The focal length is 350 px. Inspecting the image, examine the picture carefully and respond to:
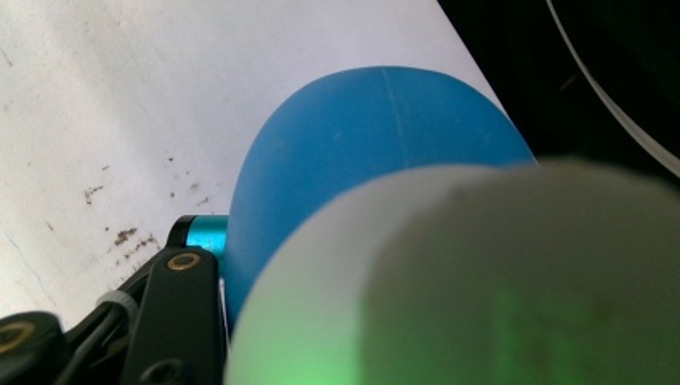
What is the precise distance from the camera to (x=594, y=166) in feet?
0.974

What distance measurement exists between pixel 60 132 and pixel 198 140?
0.282ft

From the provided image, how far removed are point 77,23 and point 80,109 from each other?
5.2cm

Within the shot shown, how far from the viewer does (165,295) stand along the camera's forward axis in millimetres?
69

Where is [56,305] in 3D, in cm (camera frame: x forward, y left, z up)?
(21.7, 17.8, -7.1)

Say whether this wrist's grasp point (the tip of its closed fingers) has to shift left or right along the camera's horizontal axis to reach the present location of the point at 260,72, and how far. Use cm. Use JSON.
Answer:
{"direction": "left", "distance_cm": 5.8}

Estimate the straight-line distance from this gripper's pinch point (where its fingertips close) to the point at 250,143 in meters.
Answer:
0.122

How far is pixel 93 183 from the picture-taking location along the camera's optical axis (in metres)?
0.213

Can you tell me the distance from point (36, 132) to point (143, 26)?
0.093 m

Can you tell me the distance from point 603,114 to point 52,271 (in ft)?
1.404

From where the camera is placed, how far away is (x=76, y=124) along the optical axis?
212 mm

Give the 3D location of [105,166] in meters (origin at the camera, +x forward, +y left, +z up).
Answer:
(0.213, 0.145, 0.016)

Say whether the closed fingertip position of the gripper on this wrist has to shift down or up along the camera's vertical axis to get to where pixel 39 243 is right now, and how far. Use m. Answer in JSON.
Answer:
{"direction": "down", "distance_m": 0.024}

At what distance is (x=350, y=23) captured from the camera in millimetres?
208

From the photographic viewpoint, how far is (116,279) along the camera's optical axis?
0.216 meters

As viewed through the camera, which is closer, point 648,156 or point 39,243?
point 39,243

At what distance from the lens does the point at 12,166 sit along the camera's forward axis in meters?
0.214

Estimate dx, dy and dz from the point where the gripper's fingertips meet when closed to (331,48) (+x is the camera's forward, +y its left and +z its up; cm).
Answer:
(9.5, 1.5, 9.4)

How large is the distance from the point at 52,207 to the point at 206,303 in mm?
211

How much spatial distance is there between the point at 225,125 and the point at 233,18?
0.212 feet

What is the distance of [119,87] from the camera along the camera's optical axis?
8.30 inches

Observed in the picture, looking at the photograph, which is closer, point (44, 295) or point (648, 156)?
point (44, 295)

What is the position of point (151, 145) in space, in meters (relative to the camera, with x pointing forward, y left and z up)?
(0.212, 0.115, 0.029)

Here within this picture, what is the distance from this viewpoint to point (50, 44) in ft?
0.690

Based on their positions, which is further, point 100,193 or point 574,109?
point 574,109
